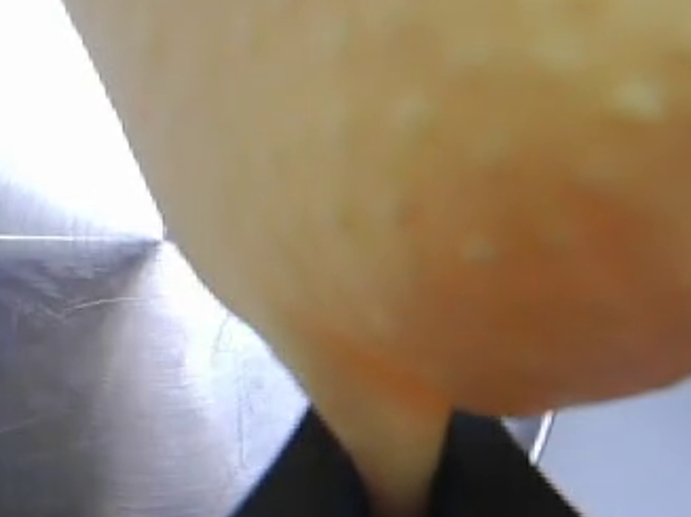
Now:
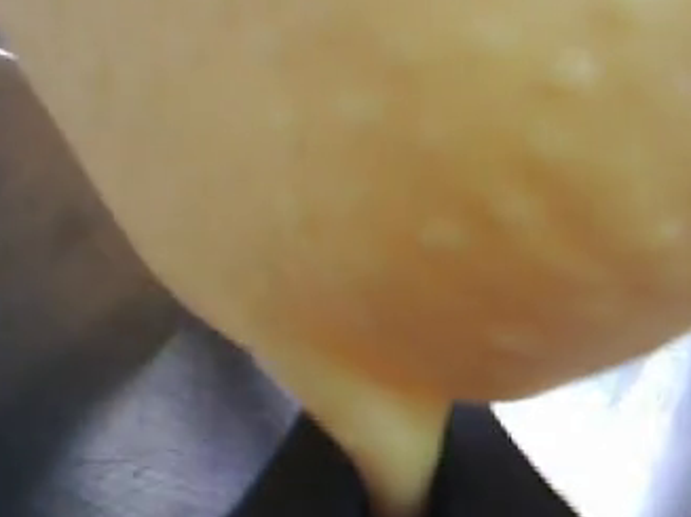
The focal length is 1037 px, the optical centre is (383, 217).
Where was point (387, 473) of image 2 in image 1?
moved
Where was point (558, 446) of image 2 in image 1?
hidden
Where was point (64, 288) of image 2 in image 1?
out of view
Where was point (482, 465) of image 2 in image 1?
on the gripper
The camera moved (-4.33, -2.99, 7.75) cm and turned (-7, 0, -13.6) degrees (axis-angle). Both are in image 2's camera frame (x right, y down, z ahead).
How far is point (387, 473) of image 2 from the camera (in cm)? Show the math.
Same point in image 1: it moved, so can't triangulate
Depth ≈ 8.9 cm
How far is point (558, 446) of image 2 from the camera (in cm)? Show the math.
Same point in image 1: hidden, so can't triangulate
Depth ≈ 24.2 cm
